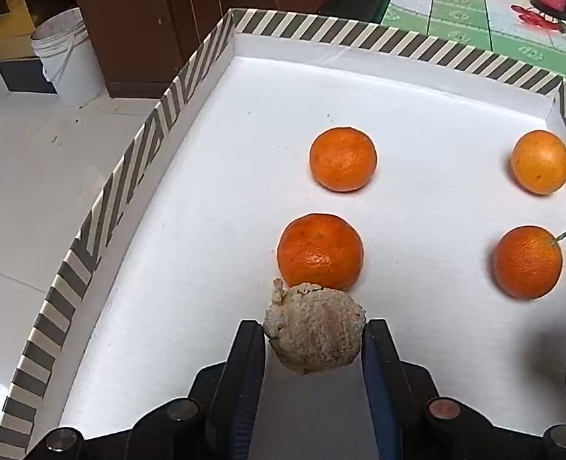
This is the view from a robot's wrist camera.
In this photo, does pixel [225, 270] lie less than 80 millimetres from the point the shot was taken from? nope
In this photo, does pixel [472, 372] lie less than 220 millimetres from the point the shot was taken from? yep
In this photo, does pixel [285, 25] lie less than 130 millimetres from the point the shot was taken from? nope
In this photo, does pixel [224, 282] lie less than 400 millimetres from the point the shot was taken from? yep
In this photo, does pixel [513, 205] lie less than 400 millimetres from the point the shot was taken from? yep
In this photo, does pixel [103, 109] lie less than 2800 millimetres from the point the shot was taken from? yep
